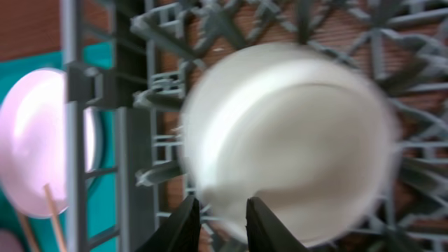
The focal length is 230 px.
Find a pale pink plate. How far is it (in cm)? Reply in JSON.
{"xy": [33, 106], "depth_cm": 31.4}
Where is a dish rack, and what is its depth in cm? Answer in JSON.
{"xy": [147, 31], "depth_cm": 15.4}
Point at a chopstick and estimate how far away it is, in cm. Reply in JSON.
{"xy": [54, 218], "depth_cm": 26.0}
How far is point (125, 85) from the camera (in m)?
0.206
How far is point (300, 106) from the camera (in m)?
0.096
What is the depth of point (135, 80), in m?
0.218
